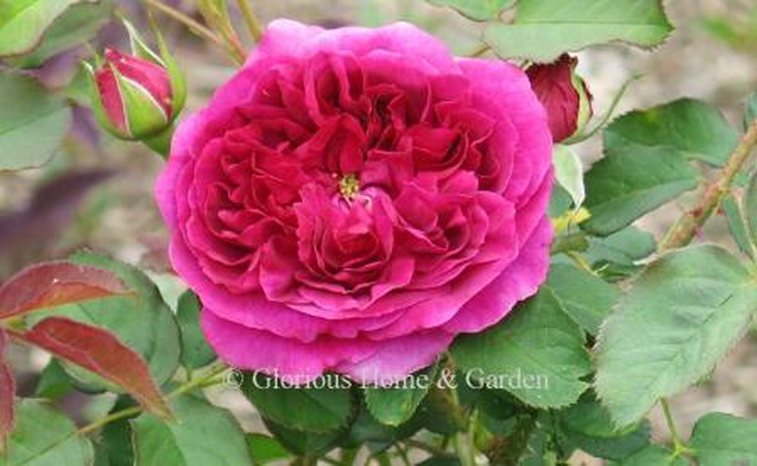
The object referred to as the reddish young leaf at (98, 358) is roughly 4 centimetres long.
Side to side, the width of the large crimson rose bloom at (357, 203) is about 9 centimetres.
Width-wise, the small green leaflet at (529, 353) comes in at 3 centimetres.
